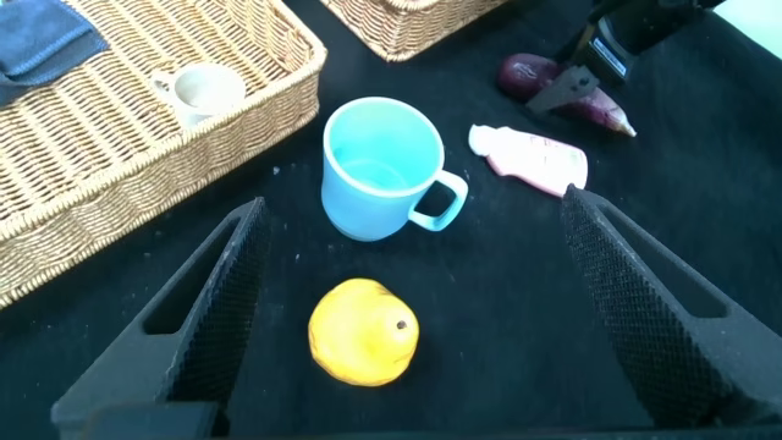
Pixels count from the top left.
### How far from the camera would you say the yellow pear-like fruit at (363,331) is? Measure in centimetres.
23.3

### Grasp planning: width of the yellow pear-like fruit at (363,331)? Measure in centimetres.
7.0

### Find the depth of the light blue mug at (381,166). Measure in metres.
0.333

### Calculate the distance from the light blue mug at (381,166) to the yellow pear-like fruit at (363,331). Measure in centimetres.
14.9

